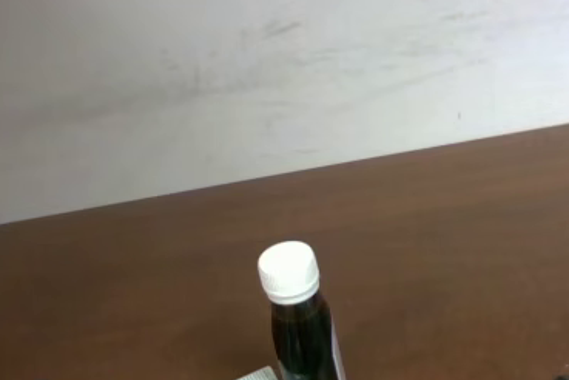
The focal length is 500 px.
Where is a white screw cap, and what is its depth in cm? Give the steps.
Pixel: (290, 272)
Edges: (285, 244), (292, 302)
Span in the image = √((292 − 285)² + (302 − 244)²) = 58 px
True span ≈ 3.1 cm
Distance from the camera = focal length × true span ÷ span in the image = 500 × 3.1 ÷ 58 = 26.7 cm
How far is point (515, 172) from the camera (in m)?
0.523
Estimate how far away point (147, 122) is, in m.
0.614
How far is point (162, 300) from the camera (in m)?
0.448
